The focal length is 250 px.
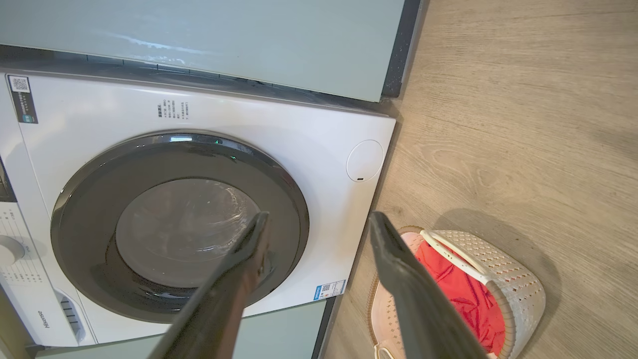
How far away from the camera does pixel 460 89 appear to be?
48.7 centimetres

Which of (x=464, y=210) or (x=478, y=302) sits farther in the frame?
(x=464, y=210)

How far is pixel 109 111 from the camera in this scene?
391 millimetres

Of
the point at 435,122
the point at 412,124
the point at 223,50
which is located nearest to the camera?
the point at 223,50

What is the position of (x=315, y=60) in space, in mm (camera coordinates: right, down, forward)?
(-4, -234, 493)

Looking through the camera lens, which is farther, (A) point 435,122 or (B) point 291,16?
(A) point 435,122

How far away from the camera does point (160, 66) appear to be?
0.419m

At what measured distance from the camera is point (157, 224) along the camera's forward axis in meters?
0.515

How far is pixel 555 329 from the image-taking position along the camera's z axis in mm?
334

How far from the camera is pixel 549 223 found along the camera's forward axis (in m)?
0.351

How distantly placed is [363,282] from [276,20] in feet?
2.428

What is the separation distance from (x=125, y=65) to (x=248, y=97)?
0.668 ft

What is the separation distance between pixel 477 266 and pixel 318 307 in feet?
2.142

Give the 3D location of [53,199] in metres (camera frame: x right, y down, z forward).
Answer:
(-0.460, 0.040, 0.407)

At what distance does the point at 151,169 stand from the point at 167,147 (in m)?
0.058

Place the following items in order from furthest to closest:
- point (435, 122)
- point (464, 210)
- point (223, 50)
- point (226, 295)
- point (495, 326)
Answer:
point (435, 122) > point (464, 210) > point (223, 50) > point (495, 326) > point (226, 295)

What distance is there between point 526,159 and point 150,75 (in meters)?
0.634

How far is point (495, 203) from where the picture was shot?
42.2cm

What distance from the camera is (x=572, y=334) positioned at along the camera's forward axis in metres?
0.314

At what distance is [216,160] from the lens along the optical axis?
0.458m

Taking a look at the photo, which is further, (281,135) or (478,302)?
(281,135)

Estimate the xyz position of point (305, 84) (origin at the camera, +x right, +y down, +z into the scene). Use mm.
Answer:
(-24, -190, 504)

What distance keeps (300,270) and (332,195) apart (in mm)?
247
